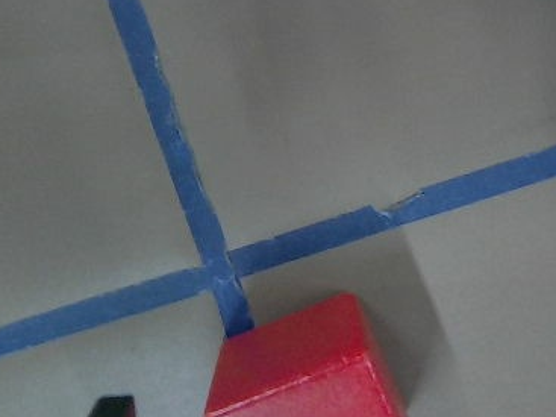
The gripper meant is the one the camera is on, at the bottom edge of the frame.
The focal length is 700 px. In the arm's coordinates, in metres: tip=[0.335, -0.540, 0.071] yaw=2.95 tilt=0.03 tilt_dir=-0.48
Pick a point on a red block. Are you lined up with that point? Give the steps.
Red block: at (306, 414)
Going straight down, the gripper lands at: (342, 366)
Offset right in the picture ≈ -0.009 m
Offset up in the picture ≈ -0.014 m
Picture right, in the arm's axes = (cos(yaw), sin(yaw)) = (cos(2.95), sin(2.95)) = (-0.982, 0.190)
Picture up, in the arm's axes = (-sin(yaw), cos(yaw)) = (-0.190, -0.982)
Move = offset right · picture right + offset up · picture up = -0.009 · (-0.982, 0.190) + (-0.014) · (-0.190, -0.982) = (0.011, 0.012) m
Target = tip + move = (0.335, -0.540) + (0.011, 0.012) = (0.346, -0.528) m
Length of the move = √(0.011² + 0.012²) = 0.016 m
Lined up (within 0.02 m)? 0.016 < 0.02, so yes
